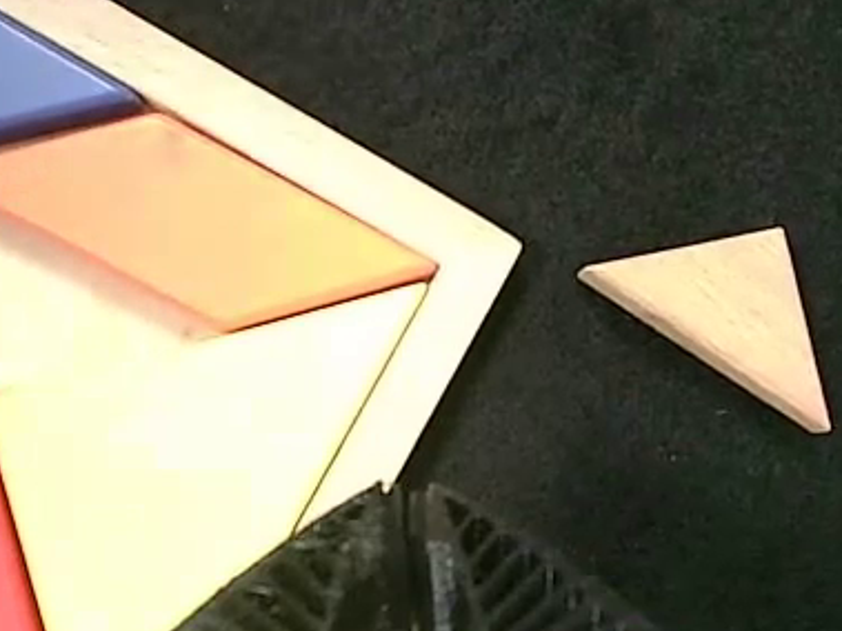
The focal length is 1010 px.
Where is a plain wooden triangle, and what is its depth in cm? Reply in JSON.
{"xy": [723, 309], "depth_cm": 16.8}
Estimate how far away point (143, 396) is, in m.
0.160
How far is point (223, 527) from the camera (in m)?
0.160
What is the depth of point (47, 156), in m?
0.158
